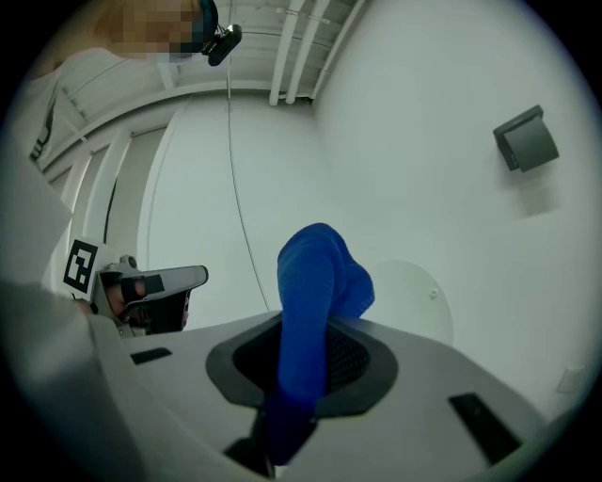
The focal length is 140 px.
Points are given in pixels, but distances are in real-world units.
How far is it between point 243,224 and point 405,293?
36.60 inches

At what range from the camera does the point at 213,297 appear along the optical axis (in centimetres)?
77.5

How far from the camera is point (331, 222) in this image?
1086mm

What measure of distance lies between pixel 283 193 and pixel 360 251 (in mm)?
691

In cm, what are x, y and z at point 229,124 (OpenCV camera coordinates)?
(-67.1, -106.9, 99.5)

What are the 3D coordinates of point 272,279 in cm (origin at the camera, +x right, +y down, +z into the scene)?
(-20.1, 24.9, 89.8)

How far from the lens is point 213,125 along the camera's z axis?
95.4cm

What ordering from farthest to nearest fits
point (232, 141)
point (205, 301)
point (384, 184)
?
point (232, 141), point (205, 301), point (384, 184)

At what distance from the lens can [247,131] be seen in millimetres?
1029

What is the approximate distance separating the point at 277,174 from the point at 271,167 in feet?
0.272

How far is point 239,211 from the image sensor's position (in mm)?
910

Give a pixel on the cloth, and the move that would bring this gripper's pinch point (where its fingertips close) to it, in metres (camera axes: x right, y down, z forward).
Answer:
(314,283), offset (0.015, -0.024, -0.013)

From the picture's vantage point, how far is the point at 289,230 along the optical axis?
984 millimetres

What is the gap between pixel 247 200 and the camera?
0.938 meters

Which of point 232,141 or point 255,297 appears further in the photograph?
point 232,141

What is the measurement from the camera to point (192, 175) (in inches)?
33.42

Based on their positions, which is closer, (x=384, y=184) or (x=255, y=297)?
(x=384, y=184)

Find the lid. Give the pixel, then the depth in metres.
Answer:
(418, 300), 0.282 metres

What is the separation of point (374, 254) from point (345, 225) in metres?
0.342
